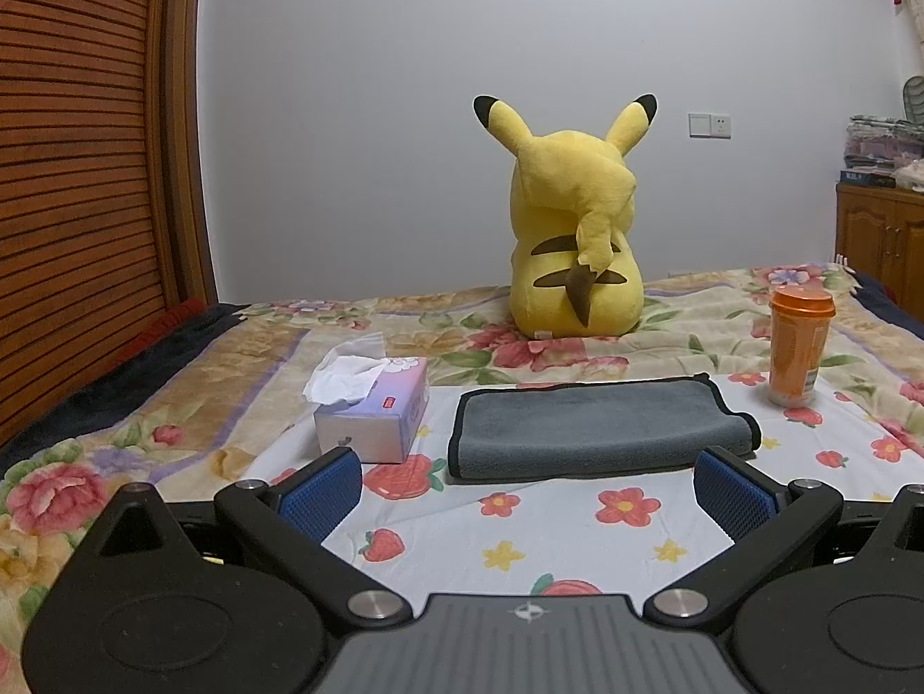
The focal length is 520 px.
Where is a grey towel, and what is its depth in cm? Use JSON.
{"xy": [632, 426], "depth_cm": 52.2}
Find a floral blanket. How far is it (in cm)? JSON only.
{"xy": [219, 414], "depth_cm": 58.4}
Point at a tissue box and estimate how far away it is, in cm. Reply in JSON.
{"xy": [378, 426], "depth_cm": 47.5}
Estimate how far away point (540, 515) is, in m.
0.41
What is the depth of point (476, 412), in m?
0.57
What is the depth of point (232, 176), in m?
1.70
